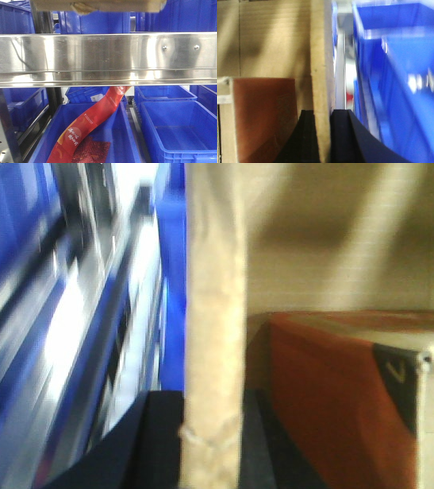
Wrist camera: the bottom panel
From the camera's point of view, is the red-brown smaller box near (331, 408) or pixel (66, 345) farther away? Pixel (66, 345) is more distant.
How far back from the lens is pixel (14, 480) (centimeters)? Roughly 36 centimeters.
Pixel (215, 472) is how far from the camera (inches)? It's 3 inches away.
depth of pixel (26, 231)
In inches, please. 26 inches or so.
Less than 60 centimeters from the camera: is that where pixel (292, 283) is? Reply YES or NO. YES.
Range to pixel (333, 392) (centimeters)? About 18 centimeters from the camera.
